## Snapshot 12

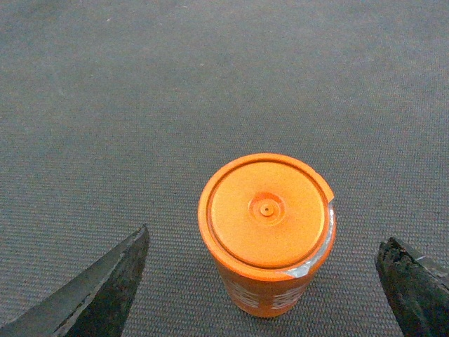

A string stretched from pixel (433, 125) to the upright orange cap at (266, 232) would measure 8.1in.
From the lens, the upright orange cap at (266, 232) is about 3.4in away.
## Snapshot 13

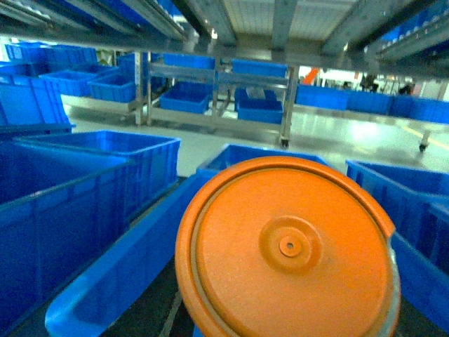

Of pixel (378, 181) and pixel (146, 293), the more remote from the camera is pixel (378, 181).
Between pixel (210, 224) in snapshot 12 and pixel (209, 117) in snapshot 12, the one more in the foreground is pixel (210, 224) in snapshot 12.
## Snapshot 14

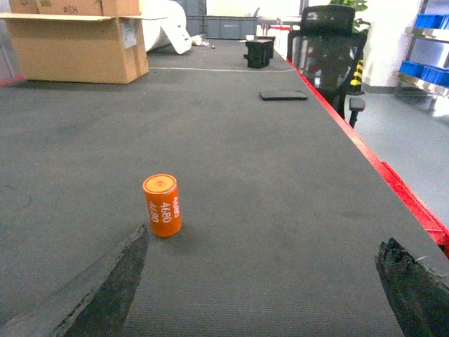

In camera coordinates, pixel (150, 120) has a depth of 32.3in.
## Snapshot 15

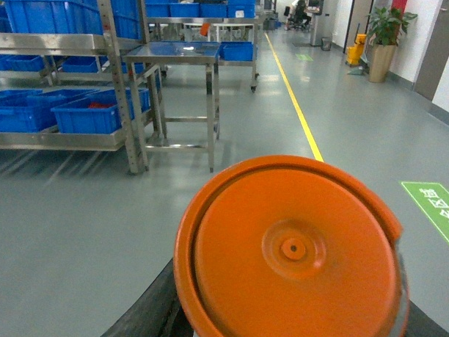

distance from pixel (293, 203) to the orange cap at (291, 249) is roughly 0.4in
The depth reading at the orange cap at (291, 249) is 2.6in.
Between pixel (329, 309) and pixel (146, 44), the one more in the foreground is pixel (329, 309).
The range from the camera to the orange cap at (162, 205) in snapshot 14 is 14.6in.
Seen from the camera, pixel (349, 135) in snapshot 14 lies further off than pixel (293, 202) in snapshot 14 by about 10.6in.
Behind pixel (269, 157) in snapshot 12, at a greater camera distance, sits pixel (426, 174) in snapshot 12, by 3.6in.
